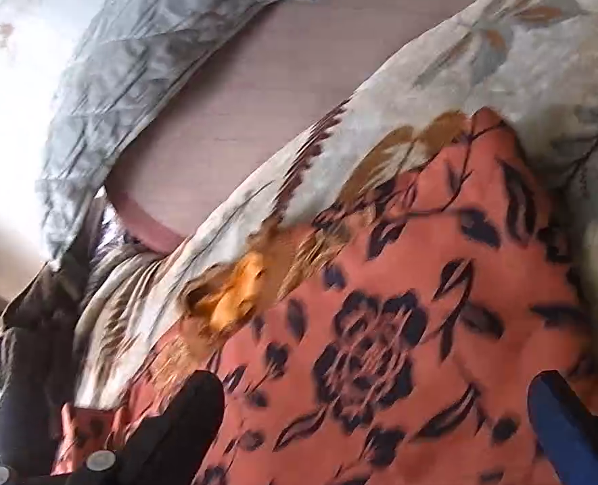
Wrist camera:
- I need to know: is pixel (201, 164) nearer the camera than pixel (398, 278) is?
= no
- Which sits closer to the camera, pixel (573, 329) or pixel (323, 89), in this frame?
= pixel (573, 329)
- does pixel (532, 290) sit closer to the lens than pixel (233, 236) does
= yes
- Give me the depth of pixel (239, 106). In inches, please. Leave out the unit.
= 19.2
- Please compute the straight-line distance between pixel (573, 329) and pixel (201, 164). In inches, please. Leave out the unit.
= 19.6
